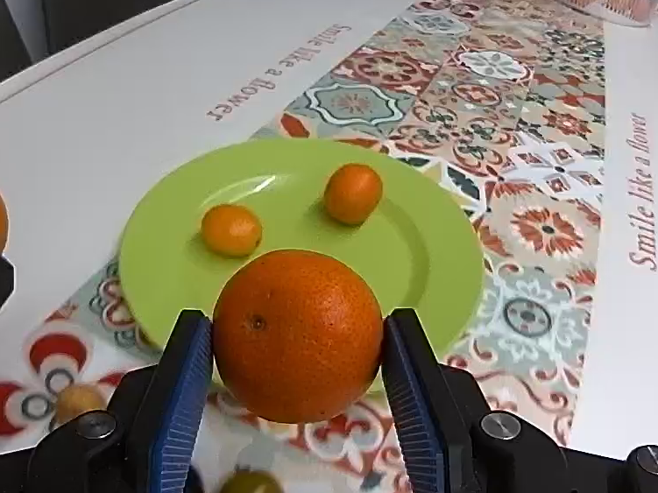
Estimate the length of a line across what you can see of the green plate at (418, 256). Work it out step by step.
Actual span: about 22.1 cm
Edges: (122, 240), (480, 249)
Span in pixels = sqrt((480 - 122)^2 + (249 - 240)^2) = 358 px
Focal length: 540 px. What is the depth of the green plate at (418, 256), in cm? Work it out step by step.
Depth = focal length * actual span / span in pixels = 540 * 22.1 / 358 = 33.3 cm
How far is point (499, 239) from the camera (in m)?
0.36
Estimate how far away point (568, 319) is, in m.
0.30
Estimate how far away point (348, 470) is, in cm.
22.6
